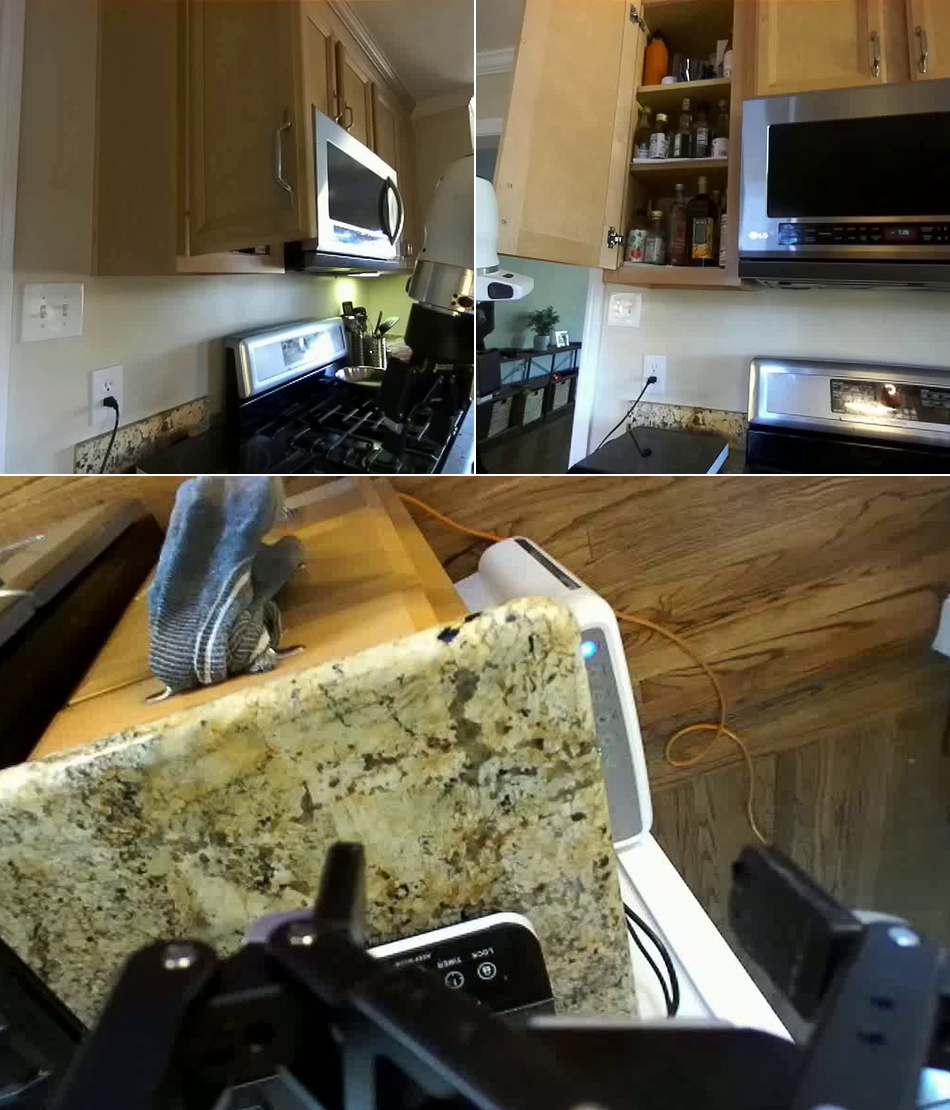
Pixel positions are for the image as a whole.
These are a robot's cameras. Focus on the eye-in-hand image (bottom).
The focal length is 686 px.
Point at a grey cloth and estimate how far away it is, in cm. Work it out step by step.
Position in the image: (211, 599)
Endpoints: (149, 589), (282, 589)
Span in the image = 282 − 149 = 133 px
Actual span ≈ 11.4 cm
Distance from the camera = focal length × actual span / span in the image = 686 × 11.4 / 133 = 58.8 cm
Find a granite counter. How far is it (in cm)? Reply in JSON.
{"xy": [384, 785], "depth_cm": 44.5}
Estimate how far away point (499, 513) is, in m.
1.250
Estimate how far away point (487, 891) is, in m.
0.510
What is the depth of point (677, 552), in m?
1.339
